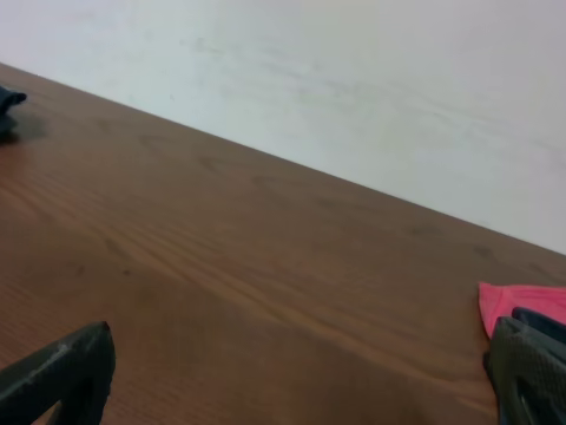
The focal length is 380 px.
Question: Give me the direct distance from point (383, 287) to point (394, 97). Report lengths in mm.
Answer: about 277 millimeters

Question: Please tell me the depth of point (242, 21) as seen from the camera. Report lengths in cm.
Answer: about 57.2 centimeters

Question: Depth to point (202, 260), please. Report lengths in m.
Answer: about 0.382 meters

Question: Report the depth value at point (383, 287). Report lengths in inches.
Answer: about 15.7 inches

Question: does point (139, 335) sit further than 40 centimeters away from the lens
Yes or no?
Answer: no

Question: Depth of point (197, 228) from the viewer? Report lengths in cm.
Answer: about 42.8 centimeters

